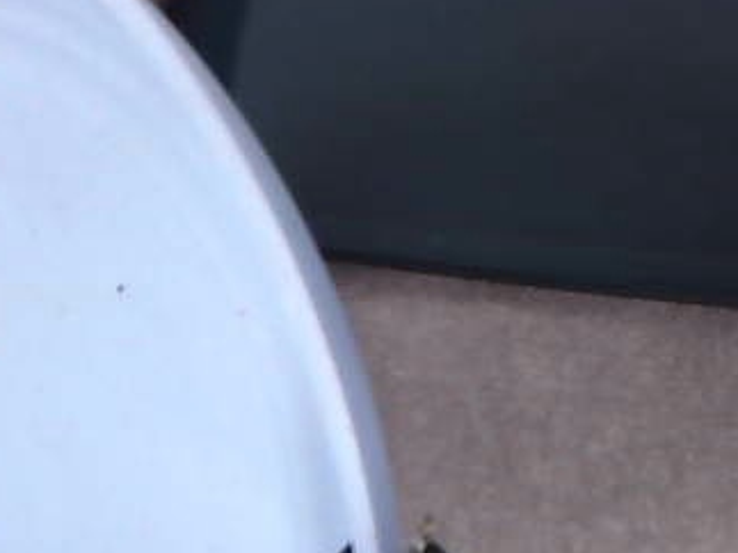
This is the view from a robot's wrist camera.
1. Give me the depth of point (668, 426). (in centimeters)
28.7cm
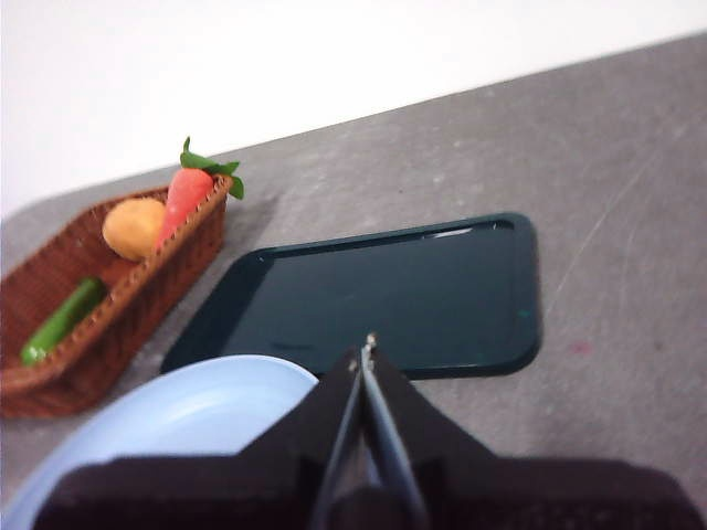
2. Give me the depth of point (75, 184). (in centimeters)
91.6cm
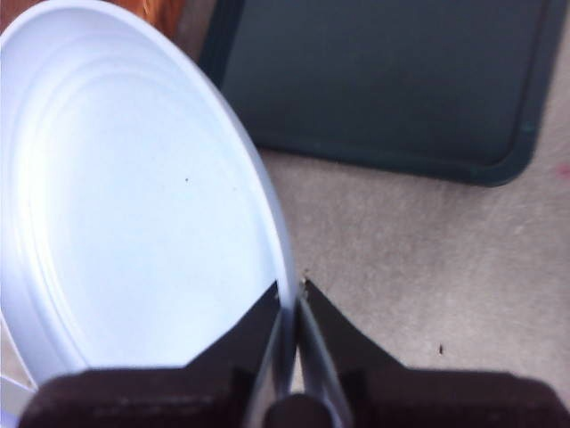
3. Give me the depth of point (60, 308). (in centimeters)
22.4cm
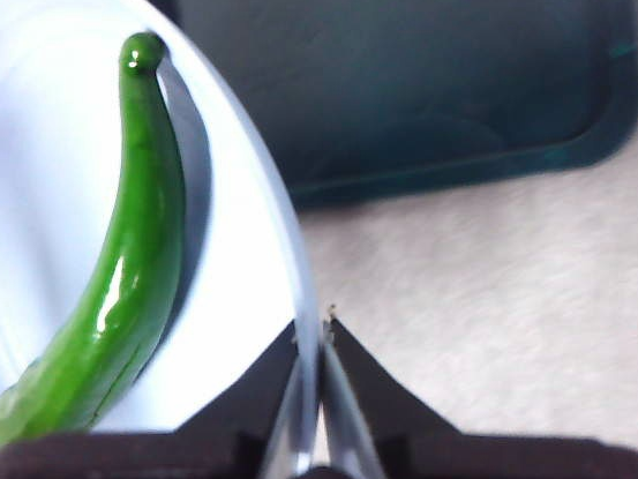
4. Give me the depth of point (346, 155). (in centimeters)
24.8cm
